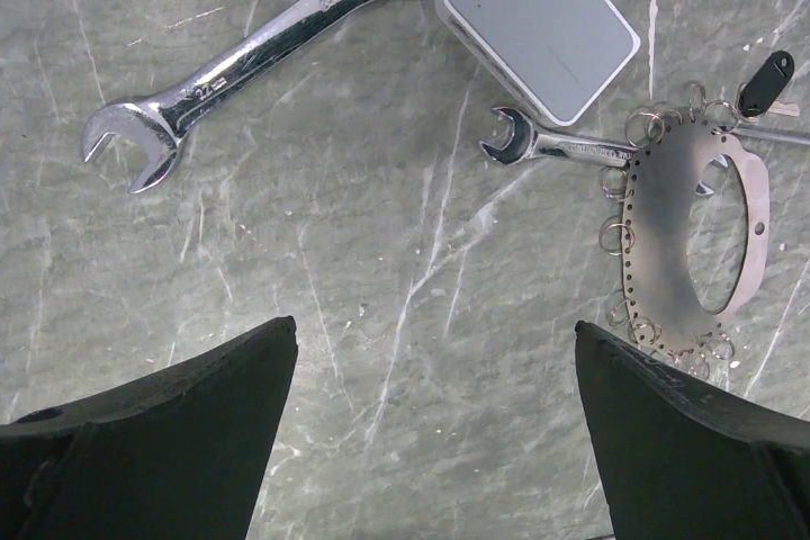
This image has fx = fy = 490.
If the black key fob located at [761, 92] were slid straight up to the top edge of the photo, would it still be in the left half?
No.
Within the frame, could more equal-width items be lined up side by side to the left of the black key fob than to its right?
Yes.
